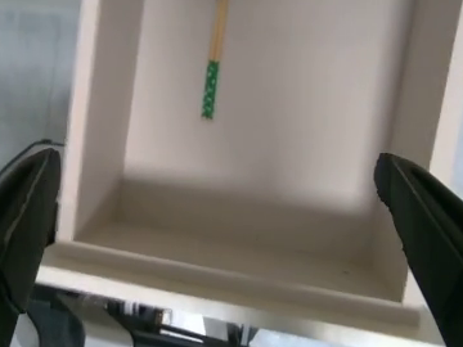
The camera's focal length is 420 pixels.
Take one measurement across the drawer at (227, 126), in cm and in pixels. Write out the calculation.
Physical size ≈ 34.1 cm
Edge pixels: (71, 108), (453, 152)
Size in pixels = √((453 - 71)² + (152 - 108)²) = 385 px
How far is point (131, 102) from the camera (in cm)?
52.9
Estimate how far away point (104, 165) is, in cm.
46.7
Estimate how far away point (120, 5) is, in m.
0.433
